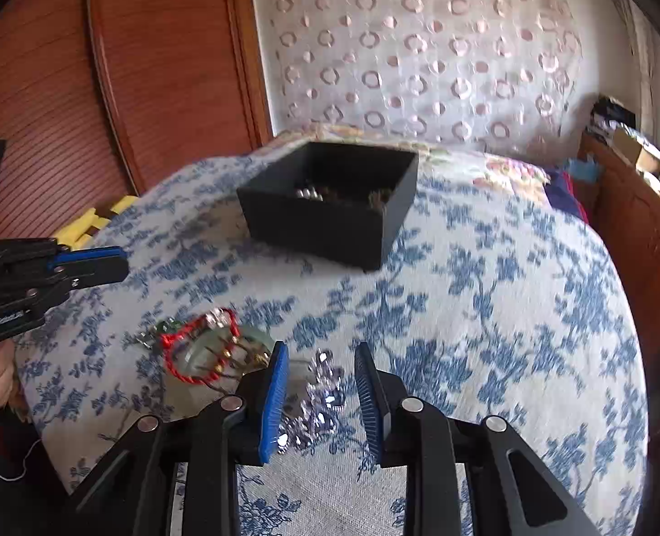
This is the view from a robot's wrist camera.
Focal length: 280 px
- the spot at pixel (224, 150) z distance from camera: 115.6 centimeters.
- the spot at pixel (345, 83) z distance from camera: 177.5 centimeters.
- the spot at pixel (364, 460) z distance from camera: 11.7 centimeters.
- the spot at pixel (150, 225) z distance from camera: 31.2 centimeters.
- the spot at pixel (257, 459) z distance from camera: 6.0 centimeters.
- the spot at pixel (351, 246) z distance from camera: 20.8 centimeters.
